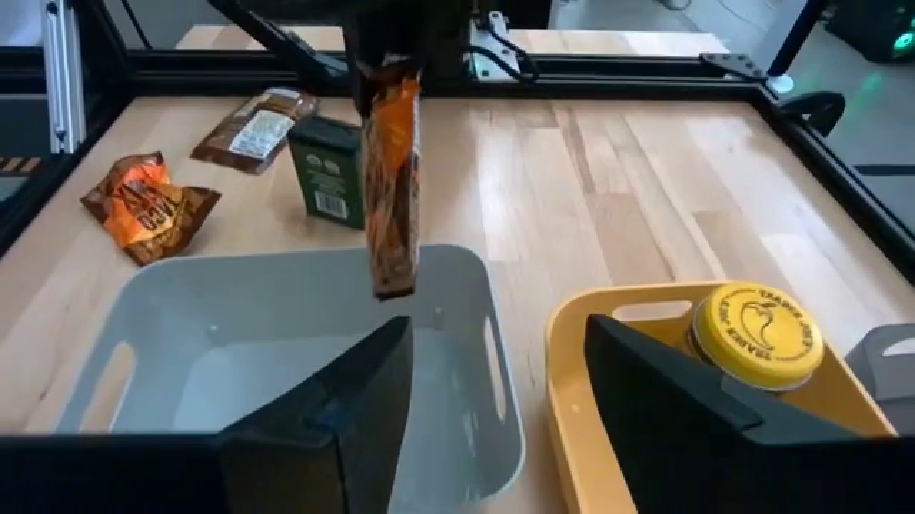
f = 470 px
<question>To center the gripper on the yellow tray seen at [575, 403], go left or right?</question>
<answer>Right.</answer>
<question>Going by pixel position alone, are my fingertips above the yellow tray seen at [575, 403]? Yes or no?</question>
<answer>Yes.</answer>
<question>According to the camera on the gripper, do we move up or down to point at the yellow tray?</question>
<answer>Down.</answer>
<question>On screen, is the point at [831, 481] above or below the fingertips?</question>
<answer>Below.</answer>
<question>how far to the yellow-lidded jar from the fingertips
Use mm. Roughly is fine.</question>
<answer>146mm.</answer>
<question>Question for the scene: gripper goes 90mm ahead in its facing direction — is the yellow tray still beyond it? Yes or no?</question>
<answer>Yes.</answer>
